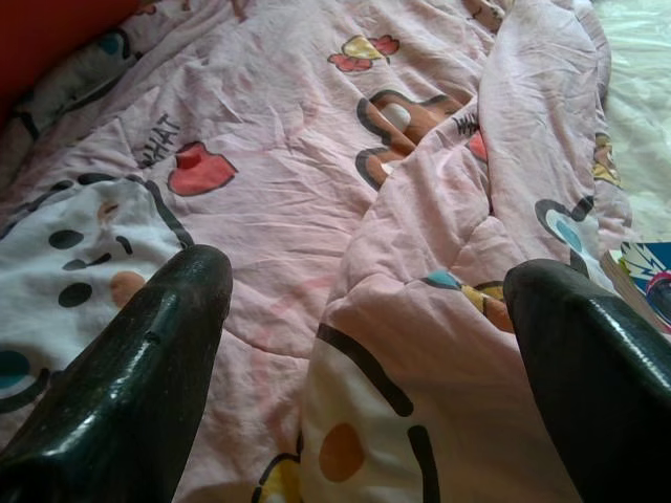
Pixel [255, 71] has a depth from the camera of 47.4 centimetres.
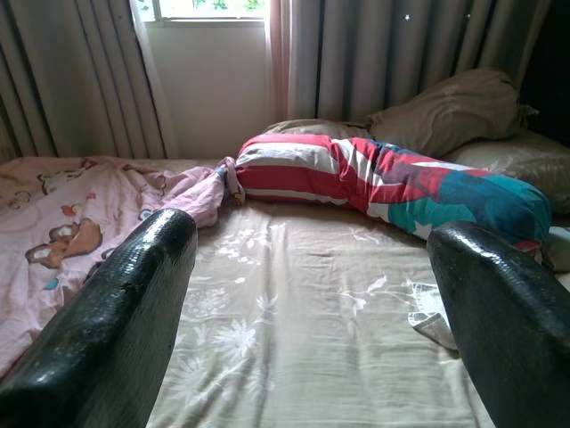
Pixel [407, 135] has a depth from the camera of 112.0 centimetres.
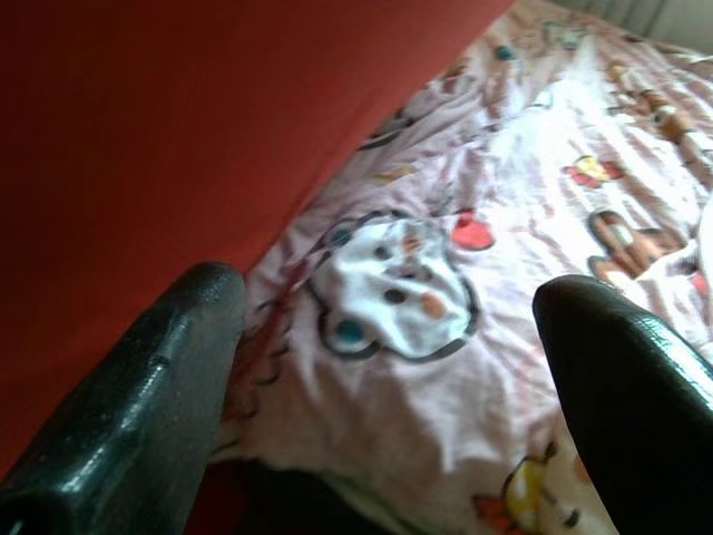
Pixel [597, 333] has a depth from the camera of 7.7 centimetres.
